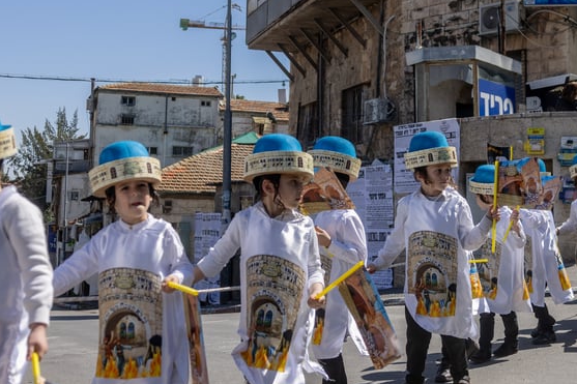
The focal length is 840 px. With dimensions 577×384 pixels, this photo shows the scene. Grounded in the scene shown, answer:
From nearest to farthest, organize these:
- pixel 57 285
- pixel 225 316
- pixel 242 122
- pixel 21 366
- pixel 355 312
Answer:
pixel 21 366
pixel 57 285
pixel 355 312
pixel 225 316
pixel 242 122

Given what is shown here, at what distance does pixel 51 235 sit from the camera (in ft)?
195

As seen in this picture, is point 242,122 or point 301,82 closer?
point 301,82

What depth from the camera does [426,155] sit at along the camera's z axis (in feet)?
20.1

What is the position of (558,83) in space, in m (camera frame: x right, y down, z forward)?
(6.15, -2.47, 18.93)

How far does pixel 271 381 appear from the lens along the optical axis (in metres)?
4.69

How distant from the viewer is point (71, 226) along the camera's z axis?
49062 millimetres

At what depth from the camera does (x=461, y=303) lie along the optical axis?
6.24m

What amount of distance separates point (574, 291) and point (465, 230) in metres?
6.99

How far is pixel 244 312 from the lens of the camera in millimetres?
4936

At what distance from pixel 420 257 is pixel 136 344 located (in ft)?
8.30

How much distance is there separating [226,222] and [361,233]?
16.3 metres

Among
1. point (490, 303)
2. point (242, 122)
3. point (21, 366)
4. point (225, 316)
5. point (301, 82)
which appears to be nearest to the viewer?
point (21, 366)

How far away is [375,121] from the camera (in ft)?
72.7

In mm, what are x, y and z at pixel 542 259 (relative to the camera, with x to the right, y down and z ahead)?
(2710, 713, 9037)

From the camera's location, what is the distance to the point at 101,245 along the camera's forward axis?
184 inches

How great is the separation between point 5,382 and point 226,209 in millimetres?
18959

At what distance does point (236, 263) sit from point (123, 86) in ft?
124

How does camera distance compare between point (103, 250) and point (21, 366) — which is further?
point (103, 250)

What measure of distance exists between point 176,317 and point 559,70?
16.6 meters

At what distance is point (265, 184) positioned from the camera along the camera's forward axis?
504cm

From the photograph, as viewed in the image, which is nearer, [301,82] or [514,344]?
[514,344]

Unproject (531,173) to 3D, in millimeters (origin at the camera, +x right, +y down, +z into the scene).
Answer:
(2560, -198, 8831)
